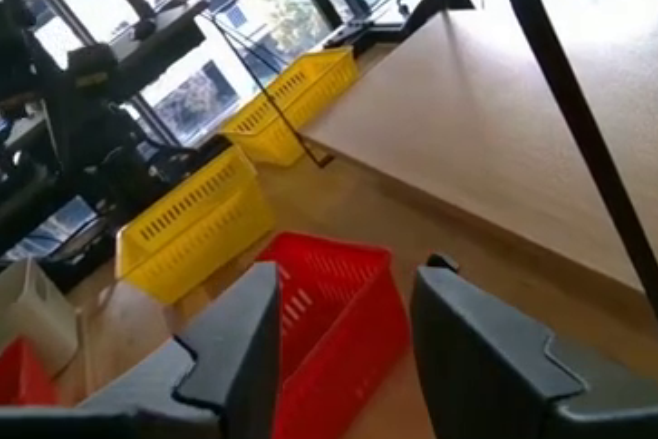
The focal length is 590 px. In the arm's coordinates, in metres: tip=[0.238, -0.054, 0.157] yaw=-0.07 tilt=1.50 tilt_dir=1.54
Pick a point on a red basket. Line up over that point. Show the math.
Red basket: at (345, 338)
Where the gripper would land: below the image
Offset right in the image: about -0.059 m
Offset up in the image: about 0.147 m
Image right, in the arm's axes = (cos(yaw), sin(yaw)) = (cos(-0.07), sin(-0.07)) = (0.998, -0.070)
Image up, in the arm's axes = (-sin(yaw), cos(yaw)) = (0.070, 0.998)
Move = offset right * image right + offset up * image up = -0.059 * (0.998, -0.070) + 0.147 * (0.070, 0.998) = (-0.049, 0.151) m
New position = tip + move = (0.238, -0.054) + (-0.049, 0.151) = (0.189, 0.097) m
Length of the move = sqrt((-0.049)^2 + 0.151^2) = 0.159 m
Lined up before the move (within 0.02 m)? 0.159 >= 0.02, so no
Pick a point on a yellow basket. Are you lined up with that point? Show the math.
Yellow basket: at (207, 220)
Where the gripper would land: below the image
Offset right in the image: about -0.174 m
Offset up in the image: about 0.371 m
Image right, in the arm's axes = (cos(yaw), sin(yaw)) = (cos(-0.07), sin(-0.07)) = (0.998, -0.070)
Image up, in the arm's axes = (-sin(yaw), cos(yaw)) = (0.070, 0.998)
Move = offset right * image right + offset up * image up = -0.174 * (0.998, -0.070) + 0.371 * (0.070, 0.998) = (-0.148, 0.382) m
New position = tip + move = (0.238, -0.054) + (-0.148, 0.382) = (0.090, 0.328) m
Length of the move = sqrt((-0.148)^2 + 0.382^2) = 0.410 m
Lined up (within 0.02 m)? 0.410 >= 0.02, so no
